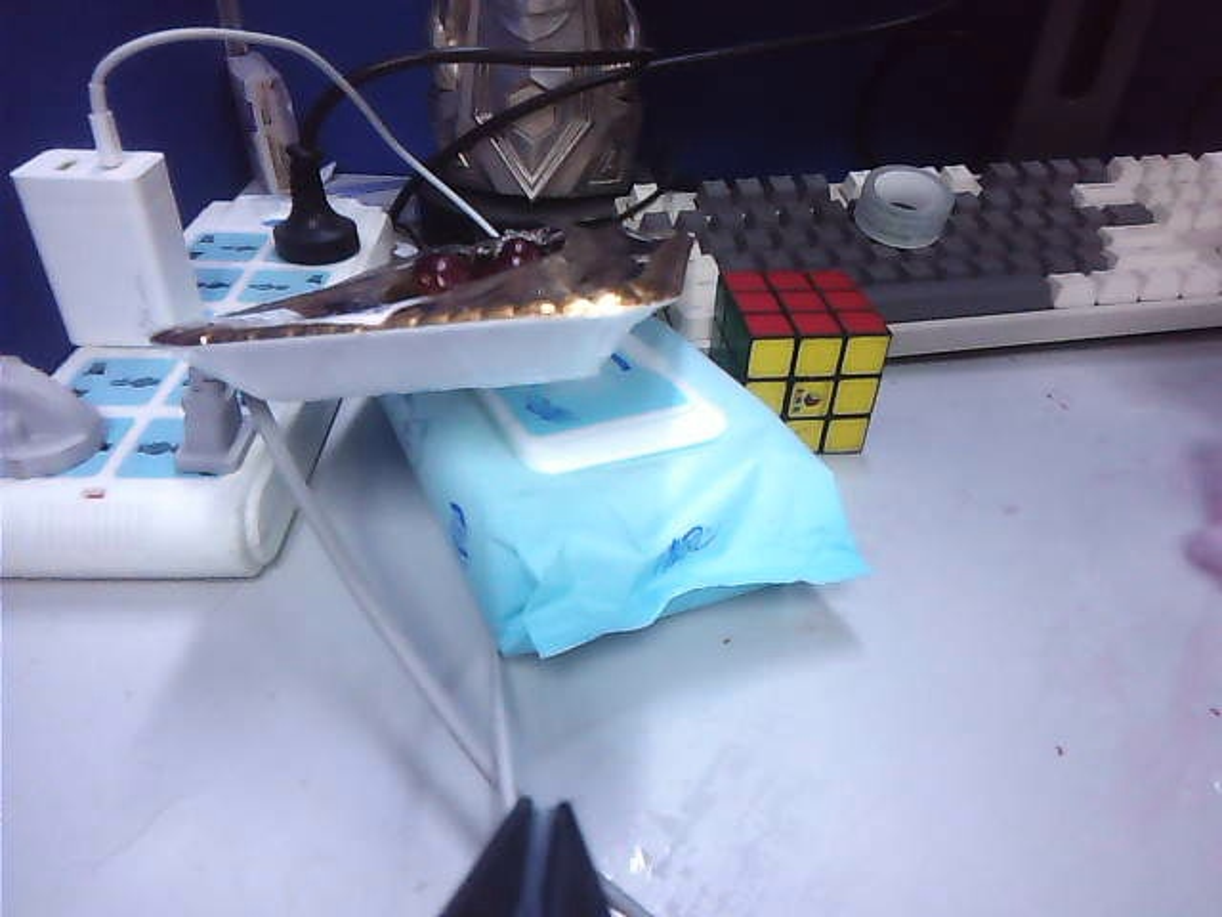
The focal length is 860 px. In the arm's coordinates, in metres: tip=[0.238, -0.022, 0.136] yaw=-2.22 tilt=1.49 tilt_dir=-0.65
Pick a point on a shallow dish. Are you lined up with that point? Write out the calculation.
Shallow dish: pixel (428, 316)
Spot straight below the gripper: below the picture
Offset right in the picture ≈ -0.041 m
Offset up in the picture ≈ 0.135 m
Picture right, in the arm's axes = (cos(yaw), sin(yaw)) = (cos(-2.22), sin(-2.22)) = (-0.605, -0.797)
Picture up, in the arm's axes = (-sin(yaw), cos(yaw)) = (0.797, -0.605)
Move = offset right * picture right + offset up * picture up = -0.041 * (-0.605, -0.797) + 0.135 * (0.797, -0.605) = (0.132, -0.049) m
New position = tip + move = (0.238, -0.022) + (0.132, -0.049) = (0.370, -0.071) m
Length of the move = sqrt(0.132^2 + (-0.049)^2) = 0.141 m
Lined up (within 0.02 m)? 0.141 >= 0.02, so no
